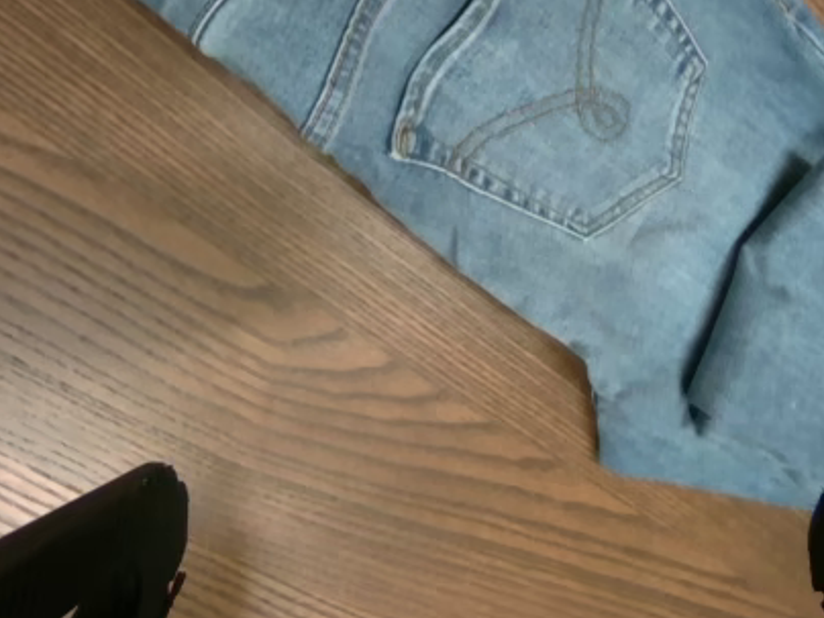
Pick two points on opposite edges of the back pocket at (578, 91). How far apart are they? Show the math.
True size ≈ 14.1 cm
Edge pixels: (467, 8), (682, 170)
Apparent size = sqrt((682 - 467)^2 + (170 - 8)^2) = 269 px
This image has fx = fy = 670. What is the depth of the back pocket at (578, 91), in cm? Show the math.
Distance from the camera = focal length * true size / apparent size = 670 * 14.1 / 269 = 35.1 cm
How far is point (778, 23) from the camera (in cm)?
34.8
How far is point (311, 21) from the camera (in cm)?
27.7
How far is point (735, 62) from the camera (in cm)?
35.3
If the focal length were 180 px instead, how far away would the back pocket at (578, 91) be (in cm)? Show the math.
Distance from the camera = focal length * true size / apparent size = 180 * 14.1 / 269 = 9.4 cm
